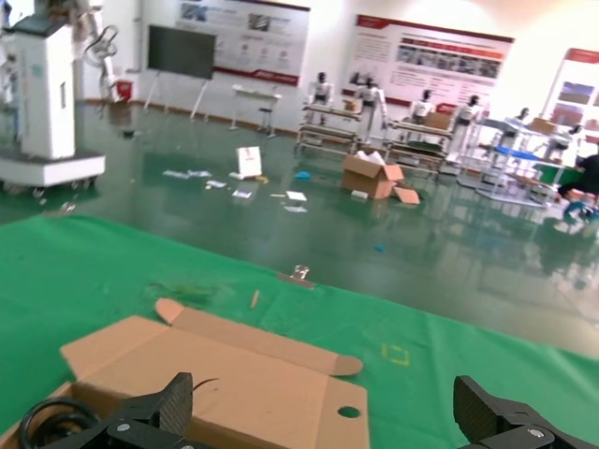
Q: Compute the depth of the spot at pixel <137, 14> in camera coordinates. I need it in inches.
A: 266.5 in
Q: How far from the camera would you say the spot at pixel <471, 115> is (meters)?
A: 6.561 m
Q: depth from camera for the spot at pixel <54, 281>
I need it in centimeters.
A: 56.1 cm
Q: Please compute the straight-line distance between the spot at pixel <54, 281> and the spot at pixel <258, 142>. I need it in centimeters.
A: 606.7 cm
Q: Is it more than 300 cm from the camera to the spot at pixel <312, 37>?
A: yes
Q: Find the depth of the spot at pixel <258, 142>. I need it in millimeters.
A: 6414 mm
